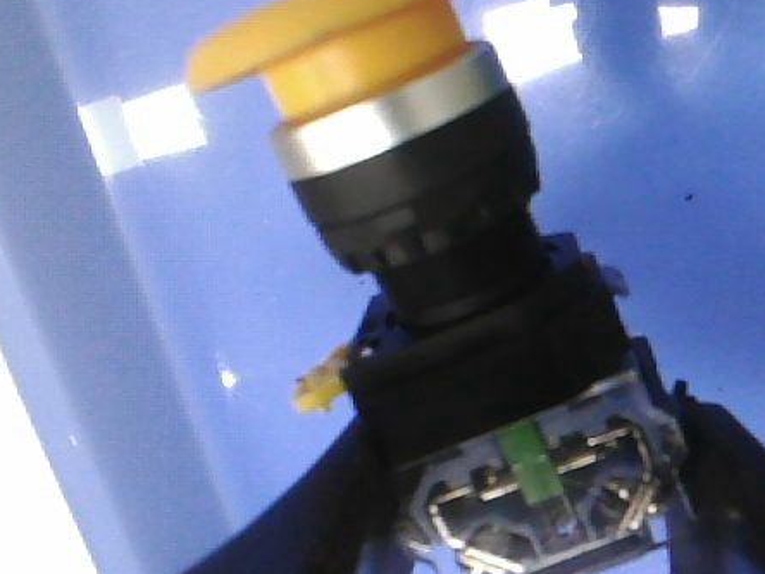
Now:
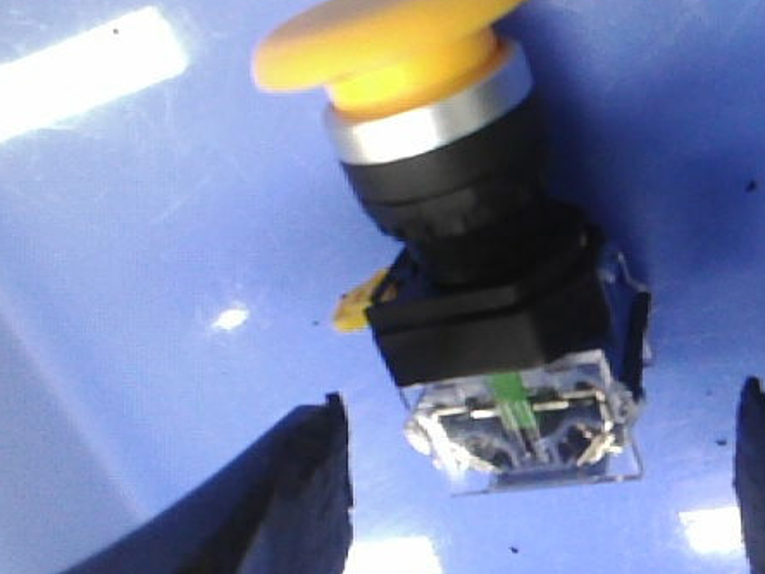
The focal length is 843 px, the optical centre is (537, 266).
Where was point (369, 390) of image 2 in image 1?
hidden
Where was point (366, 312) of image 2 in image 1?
moved
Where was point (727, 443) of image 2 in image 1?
hidden
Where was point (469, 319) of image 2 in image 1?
moved
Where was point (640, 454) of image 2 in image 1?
hidden
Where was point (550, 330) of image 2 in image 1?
moved
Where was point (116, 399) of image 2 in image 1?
[213, 336]
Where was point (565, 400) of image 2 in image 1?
moved
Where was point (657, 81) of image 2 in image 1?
[633, 129]
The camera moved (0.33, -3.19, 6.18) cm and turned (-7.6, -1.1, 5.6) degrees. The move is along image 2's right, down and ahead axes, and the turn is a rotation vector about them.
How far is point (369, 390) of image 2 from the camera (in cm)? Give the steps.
In image 1: hidden, so can't triangulate
Depth by eye ≈ 16.7 cm
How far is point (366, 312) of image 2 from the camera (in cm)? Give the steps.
In image 1: it moved, so can't triangulate
Depth by eye ≈ 12.0 cm
